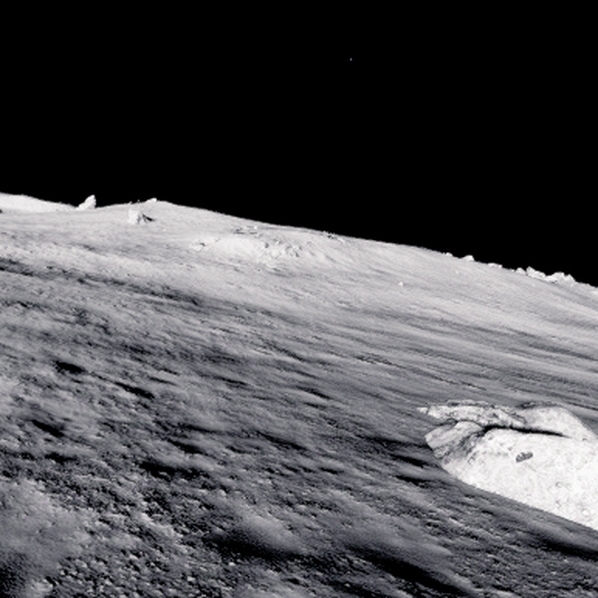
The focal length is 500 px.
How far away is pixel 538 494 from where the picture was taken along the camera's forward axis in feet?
25.7

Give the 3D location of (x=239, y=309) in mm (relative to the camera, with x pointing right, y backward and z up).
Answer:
(-3712, -29997, -712)

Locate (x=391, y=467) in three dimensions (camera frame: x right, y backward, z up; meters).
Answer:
(1.56, -8.51, -2.92)

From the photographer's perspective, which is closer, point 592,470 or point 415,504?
point 415,504

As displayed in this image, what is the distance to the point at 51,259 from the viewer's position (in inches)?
1532

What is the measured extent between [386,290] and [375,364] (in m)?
32.5

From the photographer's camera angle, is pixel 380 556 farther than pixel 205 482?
No

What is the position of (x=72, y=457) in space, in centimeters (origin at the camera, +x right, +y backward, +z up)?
(-317, -637, -222)

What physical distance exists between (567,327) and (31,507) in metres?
52.0

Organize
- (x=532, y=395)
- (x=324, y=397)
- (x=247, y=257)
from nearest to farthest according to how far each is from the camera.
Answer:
(x=324, y=397)
(x=532, y=395)
(x=247, y=257)

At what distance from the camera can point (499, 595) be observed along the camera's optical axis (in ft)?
16.1

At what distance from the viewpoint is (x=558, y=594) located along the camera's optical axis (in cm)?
515

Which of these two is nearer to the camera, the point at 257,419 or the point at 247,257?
the point at 257,419

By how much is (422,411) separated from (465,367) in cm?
1048

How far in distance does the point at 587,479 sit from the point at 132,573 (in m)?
6.74

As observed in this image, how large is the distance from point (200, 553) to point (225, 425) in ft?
15.1

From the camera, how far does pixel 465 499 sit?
298 inches

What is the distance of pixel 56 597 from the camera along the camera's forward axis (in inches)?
139

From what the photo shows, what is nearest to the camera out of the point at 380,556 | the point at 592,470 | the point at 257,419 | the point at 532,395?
the point at 380,556

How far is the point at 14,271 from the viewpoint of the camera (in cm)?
2833

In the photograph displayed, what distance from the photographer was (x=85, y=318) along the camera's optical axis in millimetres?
17822

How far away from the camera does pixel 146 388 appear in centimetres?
1063

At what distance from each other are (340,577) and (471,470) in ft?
14.7
